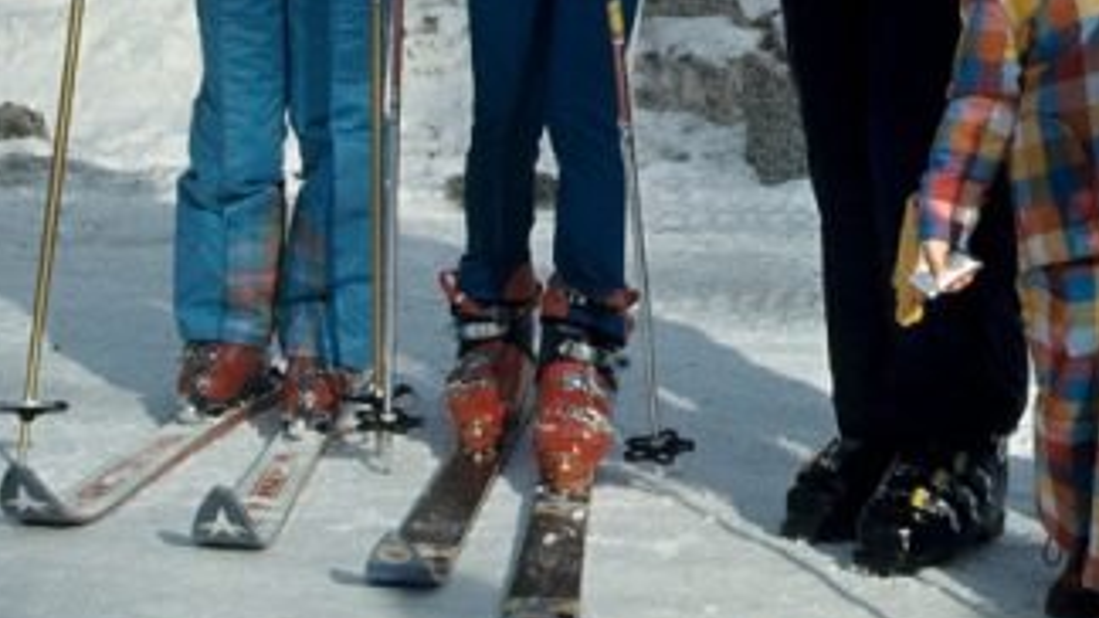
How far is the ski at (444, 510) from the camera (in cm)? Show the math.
Endpoints: (467, 449), (398, 589)
Actual span ≈ 21.3 cm
Span in pixels = √((467 − 398)² + (589 − 449)²) = 156 px
Focal length ≈ 3280 px
Depth = focal length × actual span / span in pixels = 3280 × 21.3 / 156 = 447.8 cm
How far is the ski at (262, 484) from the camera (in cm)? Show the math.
Endpoints: (297, 419), (223, 548)
Actual span ≈ 21.2 cm
Span in pixels = √((297 − 223)² + (548 − 419)²) = 149 px
Depth = focal length × actual span / span in pixels = 3280 × 21.2 / 149 = 466.7 cm
